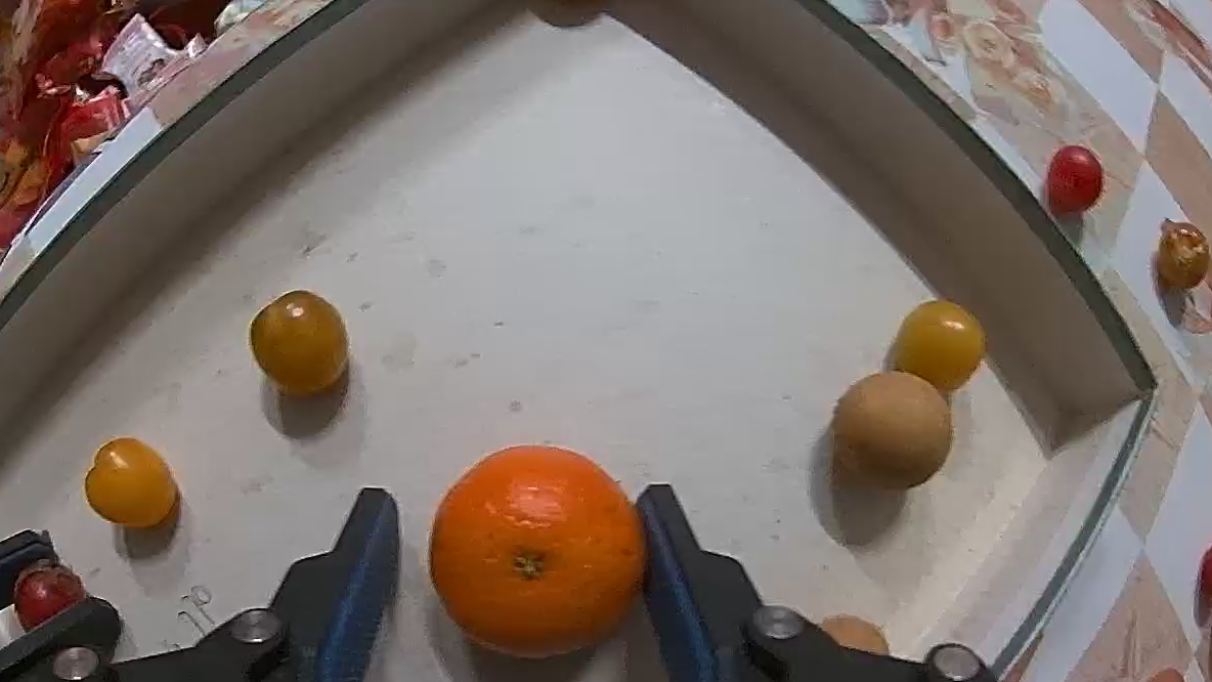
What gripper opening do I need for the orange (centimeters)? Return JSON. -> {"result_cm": 3.7}
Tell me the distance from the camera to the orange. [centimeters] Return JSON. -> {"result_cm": 9.7}
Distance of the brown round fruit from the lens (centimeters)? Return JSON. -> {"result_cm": 10.7}
